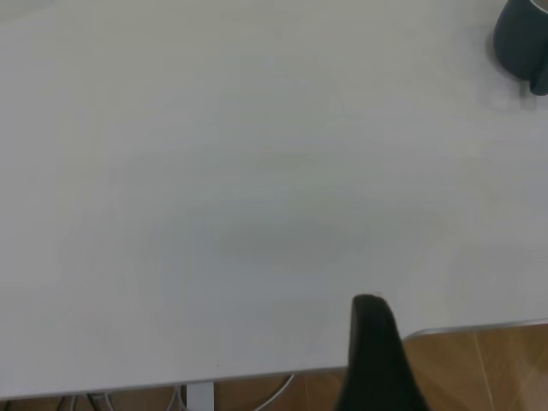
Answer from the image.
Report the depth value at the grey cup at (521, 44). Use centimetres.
Depth: 52.7 centimetres.
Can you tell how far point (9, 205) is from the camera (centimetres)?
Around 50.0 centimetres.
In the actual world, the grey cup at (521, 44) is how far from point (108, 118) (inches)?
It comes to 16.6 inches.
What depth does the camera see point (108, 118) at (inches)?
Estimated at 21.3 inches.
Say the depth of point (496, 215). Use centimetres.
Roughly 48.2 centimetres.
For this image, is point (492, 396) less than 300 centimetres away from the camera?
Yes
